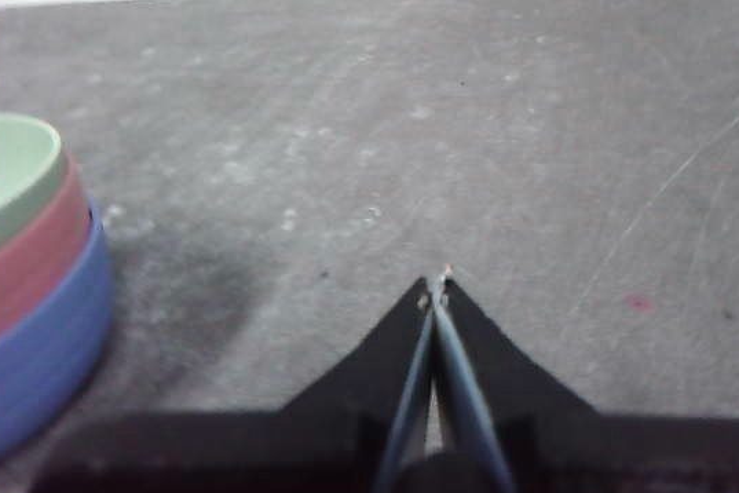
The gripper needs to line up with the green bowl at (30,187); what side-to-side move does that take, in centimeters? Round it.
15 centimeters left
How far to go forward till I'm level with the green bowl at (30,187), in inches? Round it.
4 inches
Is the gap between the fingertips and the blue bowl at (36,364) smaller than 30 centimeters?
Yes
